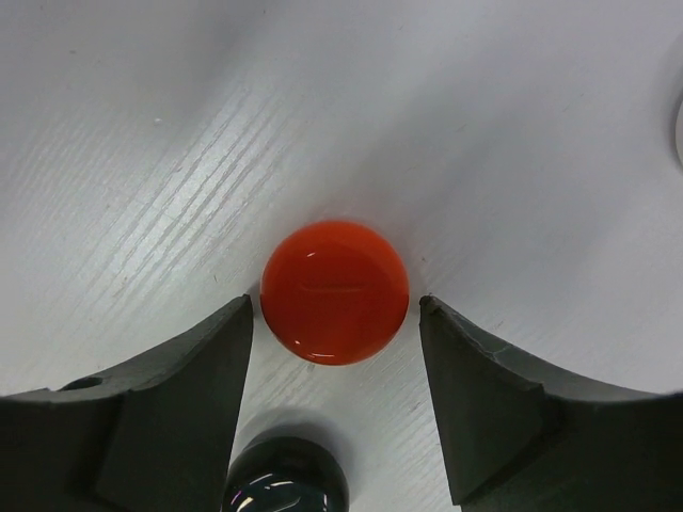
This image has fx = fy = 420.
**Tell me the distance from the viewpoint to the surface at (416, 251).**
About 5.8 in.

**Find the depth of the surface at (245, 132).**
Depth: 5.4 in.

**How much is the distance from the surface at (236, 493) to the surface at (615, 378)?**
About 5.8 in apart.

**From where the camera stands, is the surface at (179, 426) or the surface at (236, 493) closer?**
The surface at (179, 426) sits closer.

